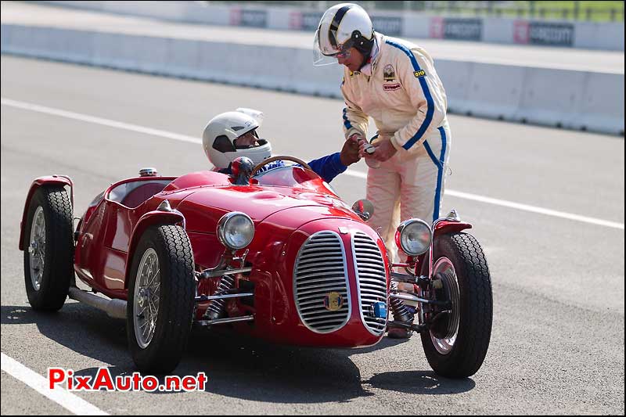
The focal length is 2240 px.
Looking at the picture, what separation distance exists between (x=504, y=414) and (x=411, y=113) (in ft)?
17.0

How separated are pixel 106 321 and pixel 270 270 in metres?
3.56

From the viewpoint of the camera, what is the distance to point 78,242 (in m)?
15.9

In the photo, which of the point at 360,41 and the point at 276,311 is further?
the point at 360,41

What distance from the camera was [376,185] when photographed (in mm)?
17109

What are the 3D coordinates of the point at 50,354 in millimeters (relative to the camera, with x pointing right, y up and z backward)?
(-1589, -881, -13539)

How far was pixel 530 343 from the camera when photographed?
1579cm

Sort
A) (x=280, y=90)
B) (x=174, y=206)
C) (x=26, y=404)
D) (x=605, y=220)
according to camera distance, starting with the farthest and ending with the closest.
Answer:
(x=280, y=90)
(x=605, y=220)
(x=174, y=206)
(x=26, y=404)

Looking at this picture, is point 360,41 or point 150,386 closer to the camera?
point 150,386

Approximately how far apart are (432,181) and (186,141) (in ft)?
68.2

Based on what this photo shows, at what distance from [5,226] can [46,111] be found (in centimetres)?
1962

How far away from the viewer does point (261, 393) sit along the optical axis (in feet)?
39.0

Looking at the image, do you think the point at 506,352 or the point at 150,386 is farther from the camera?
the point at 506,352

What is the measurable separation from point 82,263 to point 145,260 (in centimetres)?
291

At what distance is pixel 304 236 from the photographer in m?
12.3

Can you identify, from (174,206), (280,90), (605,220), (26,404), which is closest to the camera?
(26,404)

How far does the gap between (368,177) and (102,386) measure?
5.72m

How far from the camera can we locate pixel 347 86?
17.0 metres

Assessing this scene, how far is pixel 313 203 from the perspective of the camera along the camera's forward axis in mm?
13398

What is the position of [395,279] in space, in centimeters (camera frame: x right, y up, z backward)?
(49, -43, -1337)

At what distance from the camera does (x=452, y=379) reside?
1306cm

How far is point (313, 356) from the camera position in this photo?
45.3 ft

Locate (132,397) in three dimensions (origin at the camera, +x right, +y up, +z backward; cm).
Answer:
(-93, -98, -1152)
